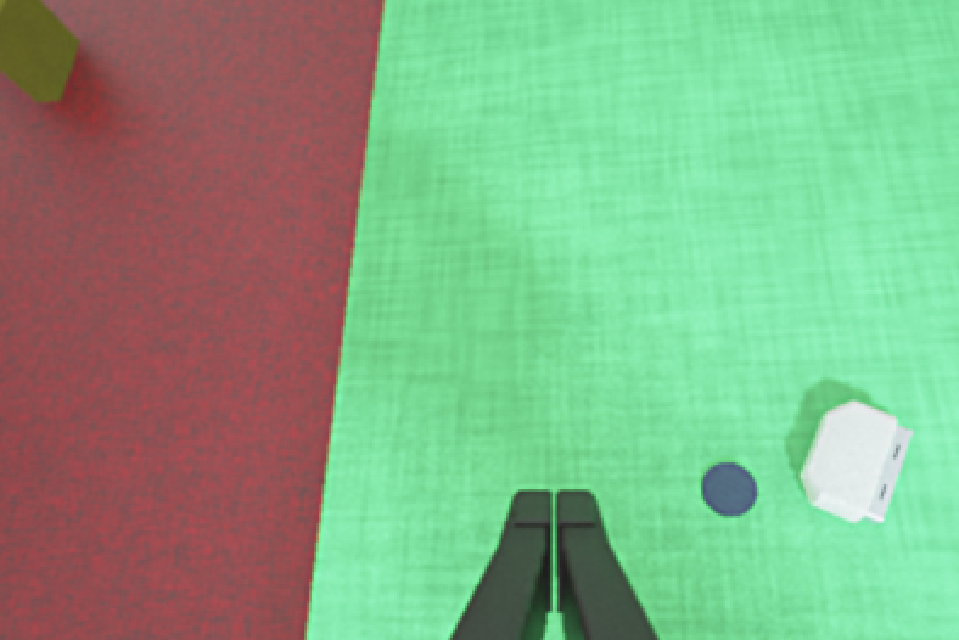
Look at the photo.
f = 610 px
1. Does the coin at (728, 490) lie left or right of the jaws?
right
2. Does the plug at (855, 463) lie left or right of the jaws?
right
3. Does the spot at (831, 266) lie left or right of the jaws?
right
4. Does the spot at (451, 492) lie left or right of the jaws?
left
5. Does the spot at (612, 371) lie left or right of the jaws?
right
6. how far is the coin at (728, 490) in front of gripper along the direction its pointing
5.8 cm
